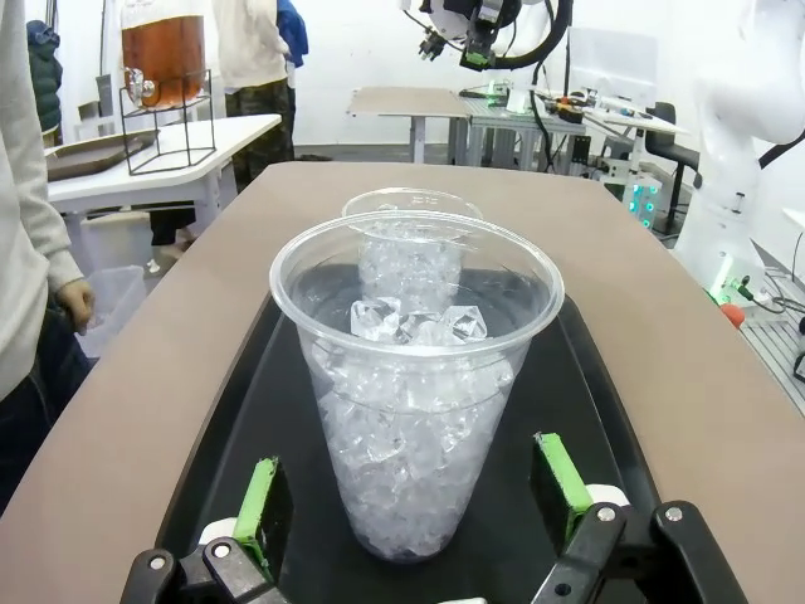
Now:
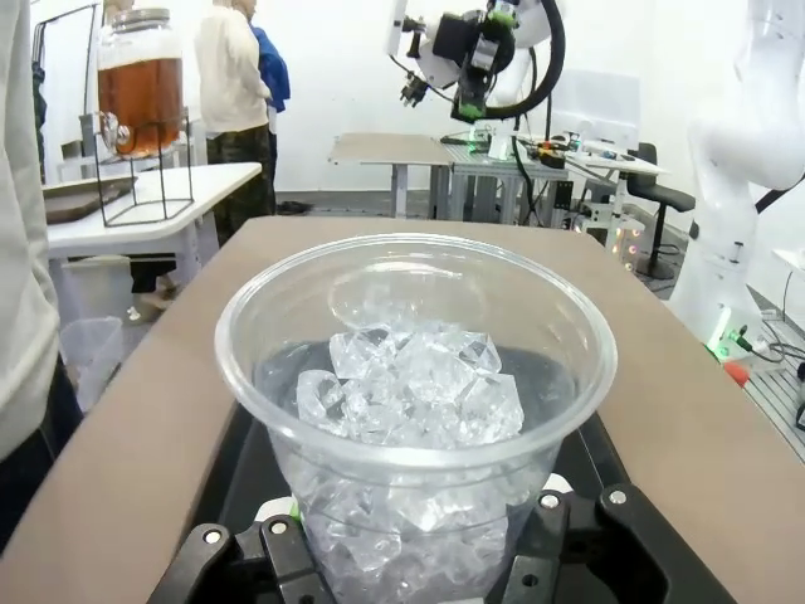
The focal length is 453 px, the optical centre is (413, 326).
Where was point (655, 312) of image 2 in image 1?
[658, 256]
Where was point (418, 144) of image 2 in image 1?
[436, 97]
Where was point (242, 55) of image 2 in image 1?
[260, 13]
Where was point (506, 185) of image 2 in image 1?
[524, 139]
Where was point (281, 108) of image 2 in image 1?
[299, 63]
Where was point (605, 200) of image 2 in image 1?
[624, 158]
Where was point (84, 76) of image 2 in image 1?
[100, 39]
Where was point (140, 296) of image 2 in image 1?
[159, 248]
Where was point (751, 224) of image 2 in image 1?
[754, 178]
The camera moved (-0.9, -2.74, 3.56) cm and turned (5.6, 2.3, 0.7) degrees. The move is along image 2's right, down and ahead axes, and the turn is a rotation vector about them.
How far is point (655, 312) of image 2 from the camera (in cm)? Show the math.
Match in image 1: (658, 256)
Lens distortion: too large to triangulate
Depth ≈ 50.9 cm
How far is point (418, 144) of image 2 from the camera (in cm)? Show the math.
Match in image 1: (436, 97)
Lens distortion: too large to triangulate
Depth ≈ 250.6 cm
